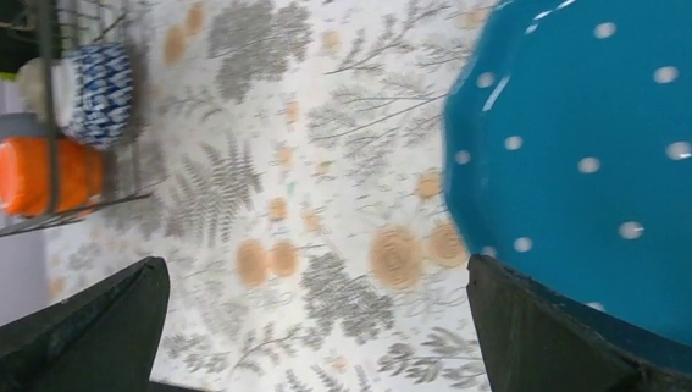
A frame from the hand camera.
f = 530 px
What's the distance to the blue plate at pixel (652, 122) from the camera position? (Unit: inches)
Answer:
Depth: 9 in.
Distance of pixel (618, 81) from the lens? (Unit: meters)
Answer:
About 0.24 m from the camera.
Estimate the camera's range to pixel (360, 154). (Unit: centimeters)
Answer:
Around 37 cm.
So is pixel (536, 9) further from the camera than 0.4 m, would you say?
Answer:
No.
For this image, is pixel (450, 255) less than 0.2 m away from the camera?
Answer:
No.
